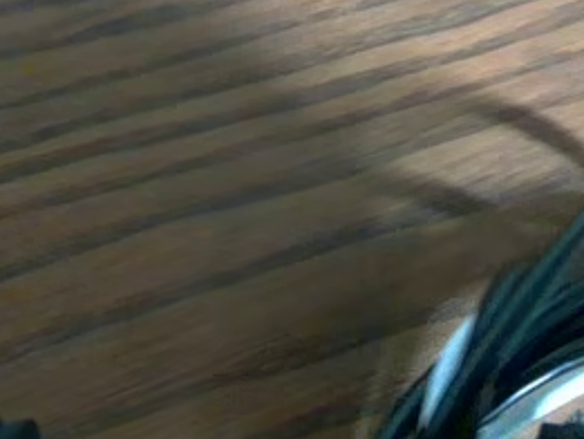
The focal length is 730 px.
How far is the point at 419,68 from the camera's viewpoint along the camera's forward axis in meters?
0.13

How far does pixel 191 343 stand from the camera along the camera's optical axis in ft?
0.39

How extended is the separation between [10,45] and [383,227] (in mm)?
69

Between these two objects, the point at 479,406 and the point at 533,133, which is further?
the point at 533,133

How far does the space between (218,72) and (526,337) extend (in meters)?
0.07

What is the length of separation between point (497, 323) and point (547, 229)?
3.3cm

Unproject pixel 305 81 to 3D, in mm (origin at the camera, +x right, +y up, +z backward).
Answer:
(2, 24, -127)

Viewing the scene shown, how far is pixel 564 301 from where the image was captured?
11.8 centimetres

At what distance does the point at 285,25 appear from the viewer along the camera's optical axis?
0.13m

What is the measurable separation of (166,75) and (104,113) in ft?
0.04

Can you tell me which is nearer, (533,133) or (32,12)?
(32,12)

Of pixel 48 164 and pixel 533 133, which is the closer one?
pixel 48 164

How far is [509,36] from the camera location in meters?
0.14

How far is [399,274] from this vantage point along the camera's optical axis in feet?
0.42

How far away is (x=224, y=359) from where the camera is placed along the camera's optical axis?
0.393 ft

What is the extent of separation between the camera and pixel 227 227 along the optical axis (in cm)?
12.1

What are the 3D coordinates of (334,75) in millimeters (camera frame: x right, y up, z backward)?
(8, 26, -129)

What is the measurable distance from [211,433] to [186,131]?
0.162 feet

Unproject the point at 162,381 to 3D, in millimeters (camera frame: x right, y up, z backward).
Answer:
(-21, -26, -117)

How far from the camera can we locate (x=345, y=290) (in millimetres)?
126
